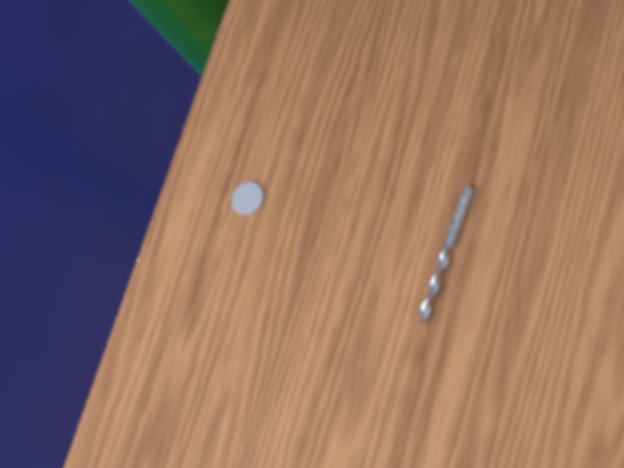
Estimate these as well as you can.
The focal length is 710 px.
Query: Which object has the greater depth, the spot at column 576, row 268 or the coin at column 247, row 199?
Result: coin at column 247, row 199
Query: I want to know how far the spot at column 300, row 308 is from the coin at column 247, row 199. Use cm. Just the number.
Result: 7.1
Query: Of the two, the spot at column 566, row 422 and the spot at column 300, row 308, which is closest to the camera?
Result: spot at column 566, row 422
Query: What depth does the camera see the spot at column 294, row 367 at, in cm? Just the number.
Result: 35.5
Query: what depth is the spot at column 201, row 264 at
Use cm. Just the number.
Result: 39.5
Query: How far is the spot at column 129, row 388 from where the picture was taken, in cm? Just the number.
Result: 38.6
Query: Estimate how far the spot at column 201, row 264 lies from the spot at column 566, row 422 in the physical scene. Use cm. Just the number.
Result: 20.8
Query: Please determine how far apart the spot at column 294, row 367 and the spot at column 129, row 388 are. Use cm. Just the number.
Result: 9.3
